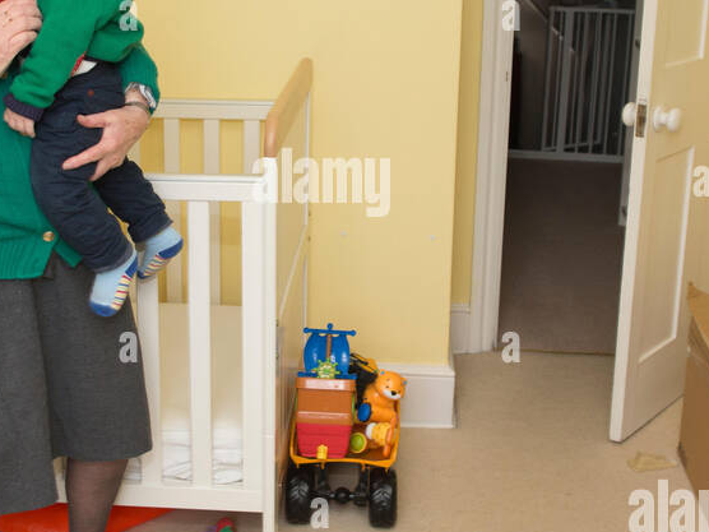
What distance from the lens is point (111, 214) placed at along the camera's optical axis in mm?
1818

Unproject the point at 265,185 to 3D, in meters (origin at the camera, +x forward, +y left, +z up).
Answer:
(1.95, 0.15, 0.14)

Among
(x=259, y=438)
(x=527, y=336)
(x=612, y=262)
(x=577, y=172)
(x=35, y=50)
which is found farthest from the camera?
(x=577, y=172)

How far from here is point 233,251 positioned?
2.89 m

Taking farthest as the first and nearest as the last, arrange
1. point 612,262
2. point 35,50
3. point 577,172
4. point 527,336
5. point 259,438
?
point 577,172
point 612,262
point 527,336
point 259,438
point 35,50

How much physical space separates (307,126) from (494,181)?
0.78 metres

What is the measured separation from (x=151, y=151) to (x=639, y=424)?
140 cm

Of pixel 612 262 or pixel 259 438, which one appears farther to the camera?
pixel 612 262

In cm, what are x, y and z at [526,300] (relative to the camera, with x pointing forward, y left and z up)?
(382, -56, -11)

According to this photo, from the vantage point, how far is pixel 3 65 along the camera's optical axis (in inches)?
63.1

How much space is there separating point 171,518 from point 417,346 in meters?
0.76

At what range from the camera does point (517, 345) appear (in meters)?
3.45

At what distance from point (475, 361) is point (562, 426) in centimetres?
45

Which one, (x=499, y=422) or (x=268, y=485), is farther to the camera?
(x=499, y=422)

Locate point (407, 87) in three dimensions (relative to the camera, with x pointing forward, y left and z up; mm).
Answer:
(2706, -123, 418)

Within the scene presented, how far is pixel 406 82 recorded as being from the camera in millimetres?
2701

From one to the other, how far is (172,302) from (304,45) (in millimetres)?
695

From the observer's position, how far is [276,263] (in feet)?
6.74

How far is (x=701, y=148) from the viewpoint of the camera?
2.91 meters

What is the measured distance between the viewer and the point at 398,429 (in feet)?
8.79

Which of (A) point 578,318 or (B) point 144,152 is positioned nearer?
(B) point 144,152

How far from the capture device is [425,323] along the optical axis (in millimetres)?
2877

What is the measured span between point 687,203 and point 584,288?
1.07m
